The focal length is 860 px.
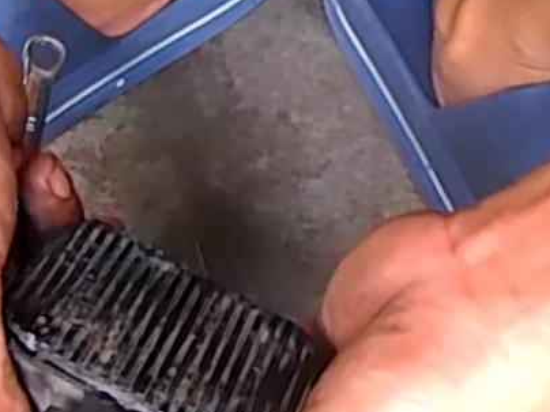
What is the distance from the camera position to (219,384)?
21.7cm

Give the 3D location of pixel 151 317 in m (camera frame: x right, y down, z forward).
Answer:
(-0.033, 0.028, 0.224)

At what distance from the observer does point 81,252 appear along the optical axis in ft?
0.75

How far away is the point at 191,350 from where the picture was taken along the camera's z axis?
8.73 inches

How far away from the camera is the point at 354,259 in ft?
0.78

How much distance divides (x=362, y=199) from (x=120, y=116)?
0.13 meters

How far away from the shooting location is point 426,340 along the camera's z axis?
0.663 ft

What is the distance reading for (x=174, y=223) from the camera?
40.1cm

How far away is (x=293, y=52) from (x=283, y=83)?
2.1cm

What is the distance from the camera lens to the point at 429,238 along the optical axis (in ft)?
0.73

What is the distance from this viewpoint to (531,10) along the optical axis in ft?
1.02

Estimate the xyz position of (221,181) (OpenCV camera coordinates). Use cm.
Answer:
(-2.7, -1.2, 41.5)

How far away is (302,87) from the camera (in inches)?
17.60

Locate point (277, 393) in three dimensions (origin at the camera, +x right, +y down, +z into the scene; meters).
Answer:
(-0.001, 0.046, 0.223)
